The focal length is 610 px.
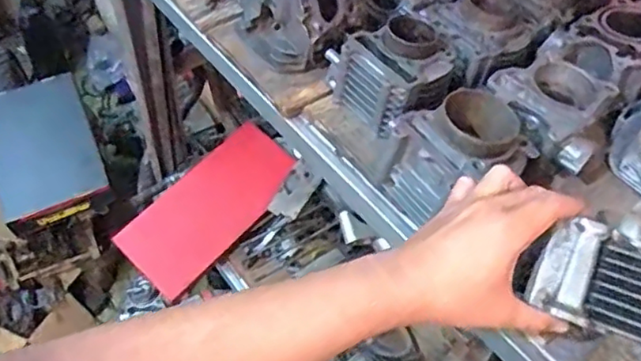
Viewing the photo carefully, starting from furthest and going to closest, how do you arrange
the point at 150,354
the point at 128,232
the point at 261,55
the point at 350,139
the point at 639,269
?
the point at 128,232 → the point at 261,55 → the point at 350,139 → the point at 639,269 → the point at 150,354

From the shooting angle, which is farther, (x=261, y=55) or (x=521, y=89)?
(x=261, y=55)

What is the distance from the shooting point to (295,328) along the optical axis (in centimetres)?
41.5

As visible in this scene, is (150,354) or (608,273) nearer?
(150,354)

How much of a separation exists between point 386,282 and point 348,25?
1.134 feet

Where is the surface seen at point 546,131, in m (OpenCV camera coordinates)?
(0.220, -0.049, 0.599)

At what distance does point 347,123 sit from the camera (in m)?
0.655

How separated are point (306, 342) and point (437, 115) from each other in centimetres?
25.4

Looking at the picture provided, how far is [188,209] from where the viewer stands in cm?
124.7

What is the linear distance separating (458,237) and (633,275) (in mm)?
131

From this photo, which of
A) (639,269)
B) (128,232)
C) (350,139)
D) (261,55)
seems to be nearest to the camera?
(639,269)

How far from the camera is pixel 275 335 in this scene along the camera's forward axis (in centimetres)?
41.0

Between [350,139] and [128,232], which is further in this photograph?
[128,232]

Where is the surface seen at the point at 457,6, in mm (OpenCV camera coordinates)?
(157, -200, 694)

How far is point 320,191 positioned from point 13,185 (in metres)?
0.906

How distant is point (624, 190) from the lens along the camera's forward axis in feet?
2.105

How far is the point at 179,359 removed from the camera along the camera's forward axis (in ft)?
1.289

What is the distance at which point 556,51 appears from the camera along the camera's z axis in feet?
2.224

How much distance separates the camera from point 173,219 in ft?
4.056

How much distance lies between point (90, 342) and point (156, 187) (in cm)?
88.7

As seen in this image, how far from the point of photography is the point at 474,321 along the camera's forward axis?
428mm

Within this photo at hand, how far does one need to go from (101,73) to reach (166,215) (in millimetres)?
950

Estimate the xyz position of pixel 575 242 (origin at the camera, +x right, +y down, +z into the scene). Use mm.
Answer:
(184, 44, 452)
